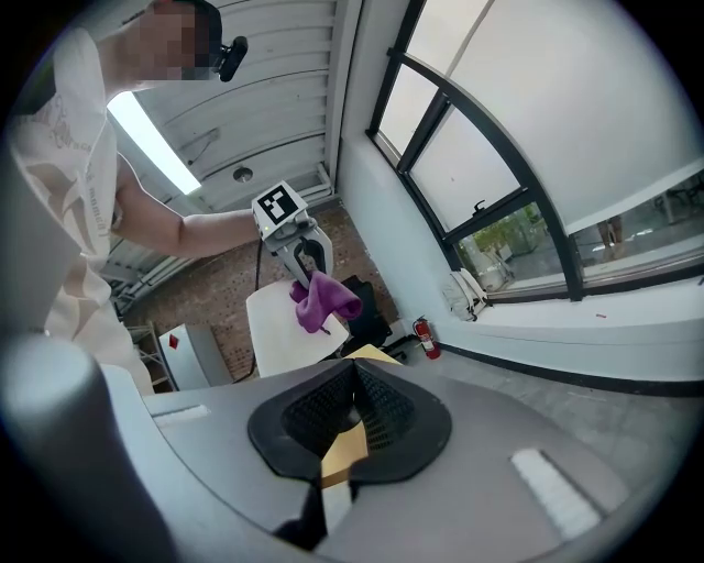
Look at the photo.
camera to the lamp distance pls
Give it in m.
0.28 m

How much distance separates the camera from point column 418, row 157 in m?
1.23 m

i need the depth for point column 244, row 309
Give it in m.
2.06 m

